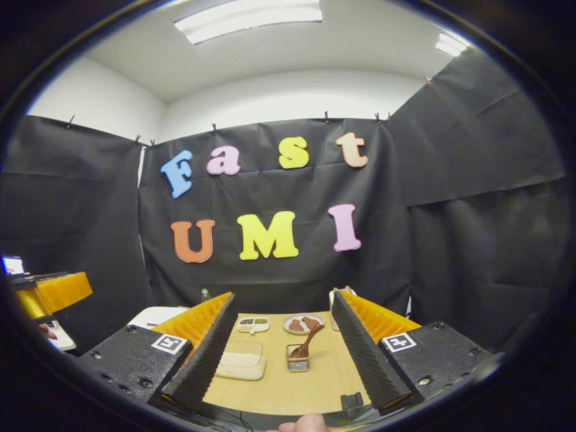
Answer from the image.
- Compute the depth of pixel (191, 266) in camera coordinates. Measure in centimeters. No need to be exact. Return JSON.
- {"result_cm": 110}
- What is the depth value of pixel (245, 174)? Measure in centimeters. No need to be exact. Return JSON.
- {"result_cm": 123}
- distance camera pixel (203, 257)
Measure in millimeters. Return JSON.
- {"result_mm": 1118}
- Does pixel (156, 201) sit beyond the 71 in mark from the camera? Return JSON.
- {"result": false}
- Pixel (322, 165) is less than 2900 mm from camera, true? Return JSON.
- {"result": true}
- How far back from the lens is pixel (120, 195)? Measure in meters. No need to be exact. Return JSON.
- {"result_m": 0.94}
